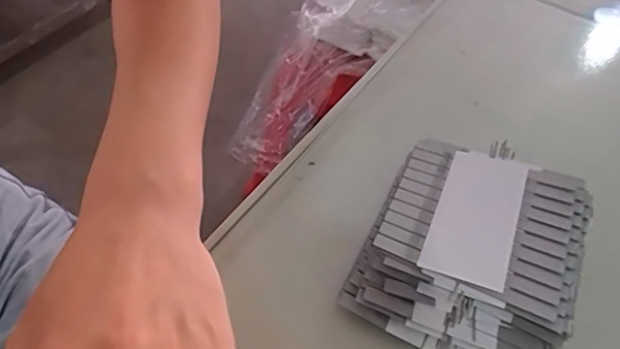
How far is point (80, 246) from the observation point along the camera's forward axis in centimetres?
21.3

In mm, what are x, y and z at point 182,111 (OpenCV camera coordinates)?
(-65, -33, 269)

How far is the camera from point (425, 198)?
270 millimetres

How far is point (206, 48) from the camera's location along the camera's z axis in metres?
0.300

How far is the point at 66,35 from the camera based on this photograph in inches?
56.01

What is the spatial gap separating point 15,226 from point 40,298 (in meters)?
0.211

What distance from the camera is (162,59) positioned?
0.277 m

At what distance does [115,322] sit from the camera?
0.619 feet

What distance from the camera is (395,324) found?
243mm

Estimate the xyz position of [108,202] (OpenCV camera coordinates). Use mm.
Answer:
(-87, 11, 227)

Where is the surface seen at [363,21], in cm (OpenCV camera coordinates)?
(7.4, -21.8, 76.0)

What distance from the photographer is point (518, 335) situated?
0.787 ft

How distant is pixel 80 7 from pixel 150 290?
144.0cm

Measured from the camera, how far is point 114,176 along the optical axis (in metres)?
0.236

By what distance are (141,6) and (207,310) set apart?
180mm

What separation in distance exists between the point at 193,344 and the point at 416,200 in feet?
0.414
